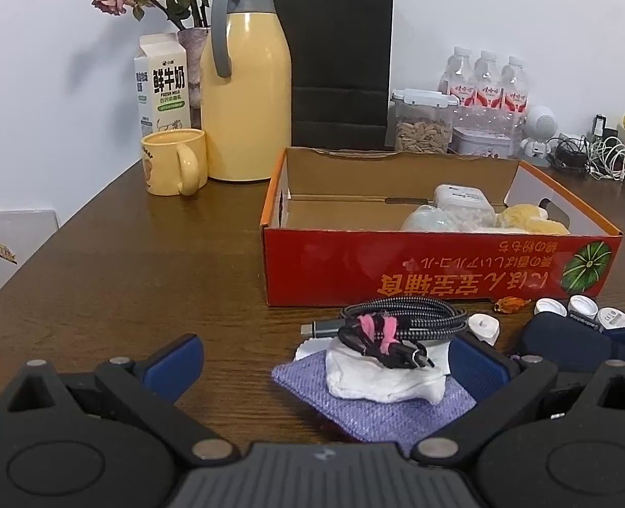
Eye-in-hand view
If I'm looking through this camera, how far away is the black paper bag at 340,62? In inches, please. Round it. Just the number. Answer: 24
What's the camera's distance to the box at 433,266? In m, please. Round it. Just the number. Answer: 0.28
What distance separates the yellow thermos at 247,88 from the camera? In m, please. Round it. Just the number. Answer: 0.49
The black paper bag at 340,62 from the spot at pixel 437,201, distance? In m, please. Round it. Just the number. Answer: 0.34
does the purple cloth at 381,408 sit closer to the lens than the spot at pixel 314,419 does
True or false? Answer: true
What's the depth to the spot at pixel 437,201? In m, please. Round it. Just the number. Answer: 0.41
